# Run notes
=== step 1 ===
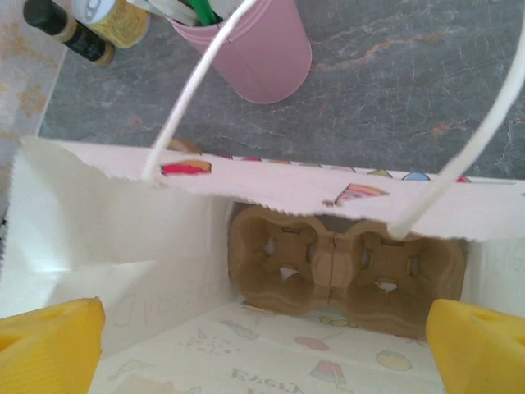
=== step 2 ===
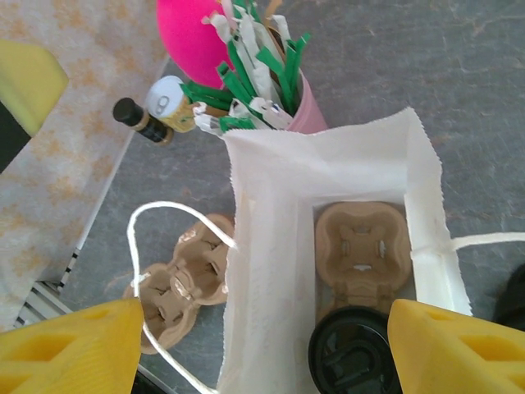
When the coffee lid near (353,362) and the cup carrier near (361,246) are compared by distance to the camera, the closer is the coffee lid.
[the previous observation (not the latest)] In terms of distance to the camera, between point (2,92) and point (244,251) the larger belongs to point (2,92).
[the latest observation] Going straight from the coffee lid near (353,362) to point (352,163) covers 7 in.
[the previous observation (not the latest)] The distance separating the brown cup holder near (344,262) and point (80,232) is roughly 8 in.
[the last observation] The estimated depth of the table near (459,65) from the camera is 17 in.
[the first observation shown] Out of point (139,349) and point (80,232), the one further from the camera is point (139,349).
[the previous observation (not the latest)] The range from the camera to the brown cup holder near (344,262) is 11 in.
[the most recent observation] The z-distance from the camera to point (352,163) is 9 in.
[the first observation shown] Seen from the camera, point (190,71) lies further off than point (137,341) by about 8 in.
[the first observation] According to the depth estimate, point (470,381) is 3 in from the camera.
